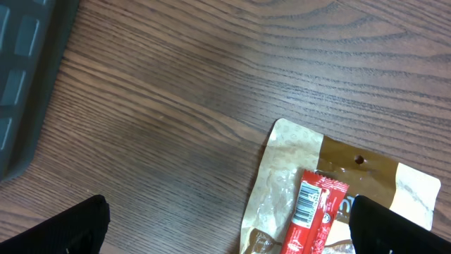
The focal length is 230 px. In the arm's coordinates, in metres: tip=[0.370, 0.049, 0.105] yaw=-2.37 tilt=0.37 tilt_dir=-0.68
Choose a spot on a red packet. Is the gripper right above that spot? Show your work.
Red packet: pixel (310, 211)
Going straight down, the gripper lands at: (231, 153)
Error right in the picture ≈ 0.062 m
Error up in the picture ≈ -0.037 m
Picture right, in the arm's axes = (cos(yaw), sin(yaw)) = (cos(-2.37), sin(-2.37)) = (-0.717, -0.697)
Picture up, in the arm's axes = (-sin(yaw), cos(yaw)) = (0.697, -0.717)
Move = error right × picture right + error up × picture up = 0.062 × (-0.717, -0.697) + (-0.037) × (0.697, -0.717) = (-0.070, -0.017) m
New position = tip + move = (0.370, 0.049) + (-0.070, -0.017) = (0.300, 0.032) m
Length of the move = √((-0.070)² + (-0.017)²) = 0.072 m
Lined up (within 0.02 m)? 0.072 ≥ 0.02, so no
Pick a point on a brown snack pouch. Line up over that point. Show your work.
Brown snack pouch: pixel (338, 176)
Going straight down, the gripper lands at: (231, 153)
Error right in the picture ≈ 0.089 m
Error up in the picture ≈ -0.014 m
Picture right, in the arm's axes = (cos(yaw), sin(yaw)) = (cos(-2.37), sin(-2.37)) = (-0.717, -0.697)
Picture up, in the arm's axes = (-sin(yaw), cos(yaw)) = (0.697, -0.717)
Move = error right × picture right + error up × picture up = 0.089 × (-0.717, -0.697) + (-0.014) × (0.697, -0.717) = (-0.074, -0.052) m
New position = tip + move = (0.370, 0.049) + (-0.074, -0.052) = (0.296, -0.003) m
Length of the move = √((-0.074)² + (-0.052)²) = 0.090 m
Already lined up (within 0.02 m)? 0.090 ≥ 0.02, so no
